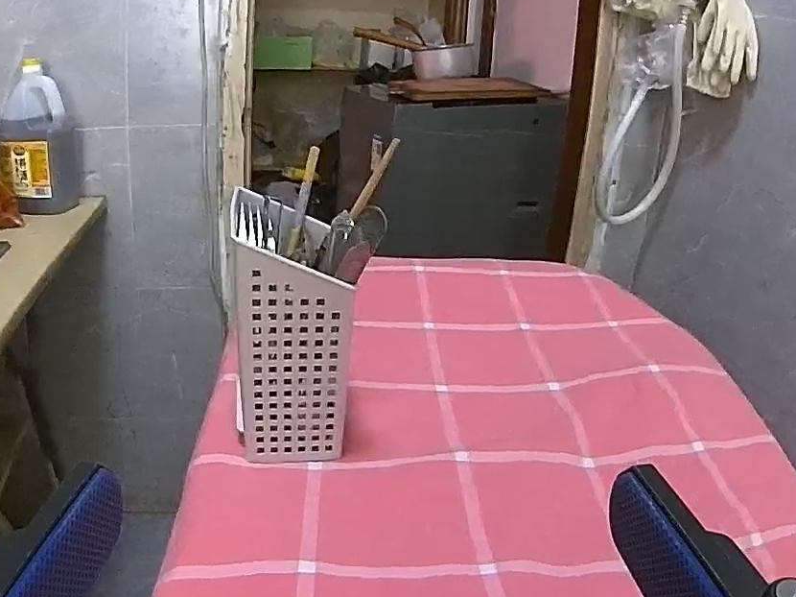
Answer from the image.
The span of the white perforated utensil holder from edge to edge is 7.4 centimeters.
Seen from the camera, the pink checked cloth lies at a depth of 33.3 centimeters.
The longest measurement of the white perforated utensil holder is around 18.7 centimeters.
